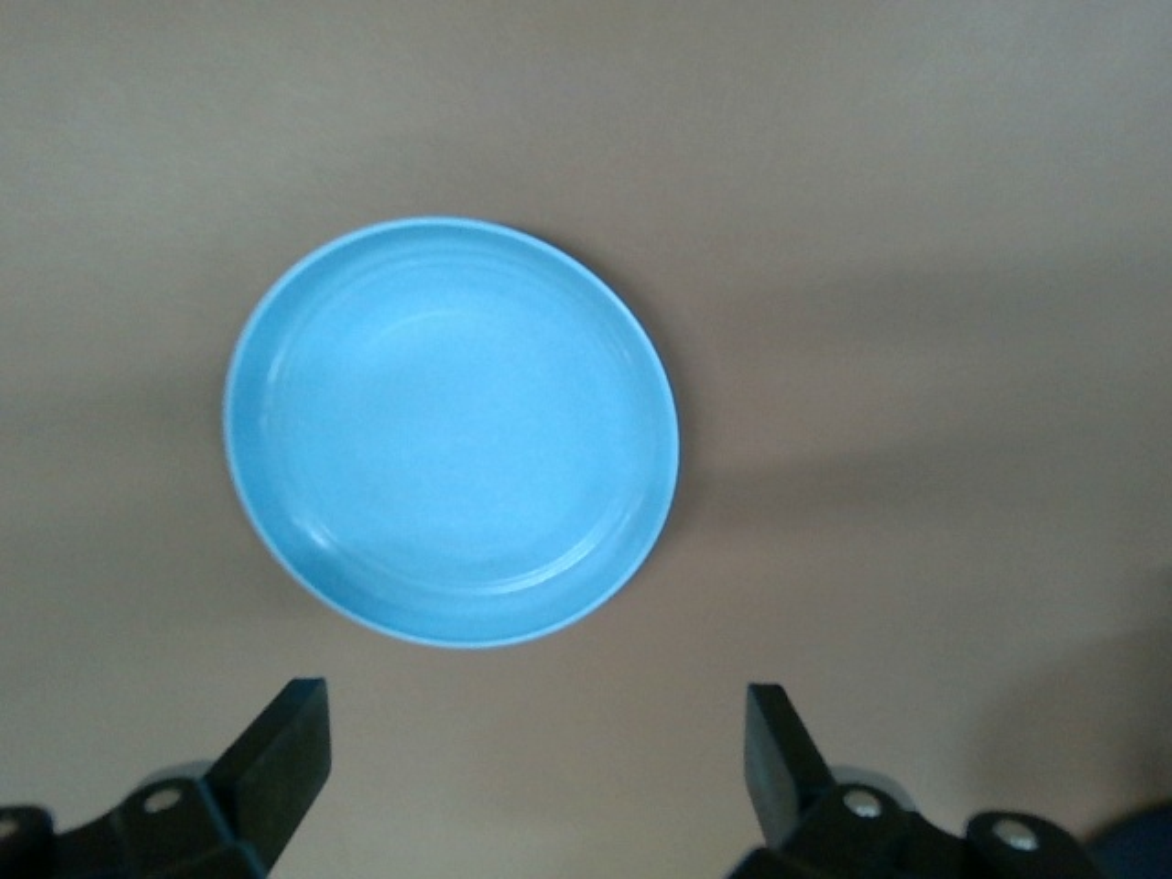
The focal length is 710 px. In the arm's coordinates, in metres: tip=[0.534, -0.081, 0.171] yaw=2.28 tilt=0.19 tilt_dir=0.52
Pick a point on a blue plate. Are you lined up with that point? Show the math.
Blue plate: at (453, 434)
Spot straight below the gripper: (576, 460)
Offset right in the image: about -0.057 m
Offset up in the image: about 0.012 m
Image right, in the arm's axes = (cos(yaw), sin(yaw)) = (cos(2.28), sin(2.28)) = (-0.651, 0.759)
Image up, in the arm's axes = (-sin(yaw), cos(yaw)) = (-0.759, -0.651)
Move = offset right * image right + offset up * image up = -0.057 * (-0.651, 0.759) + 0.012 * (-0.759, -0.651) = (0.028, -0.051) m
New position = tip + move = (0.534, -0.081) + (0.028, -0.051) = (0.562, -0.132) m
Length of the move = sqrt(0.028^2 + (-0.051)^2) = 0.058 m
Lined up (within 0.02 m)? 0.058 >= 0.02, so no
